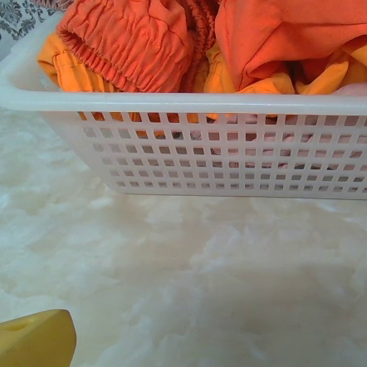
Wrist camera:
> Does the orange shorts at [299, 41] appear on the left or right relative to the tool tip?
right
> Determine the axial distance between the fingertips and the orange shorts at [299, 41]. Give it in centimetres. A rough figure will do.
approx. 13 cm
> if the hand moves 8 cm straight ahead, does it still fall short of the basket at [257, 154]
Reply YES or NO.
YES
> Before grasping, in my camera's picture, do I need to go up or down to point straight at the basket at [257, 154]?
up
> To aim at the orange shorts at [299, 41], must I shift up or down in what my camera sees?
up
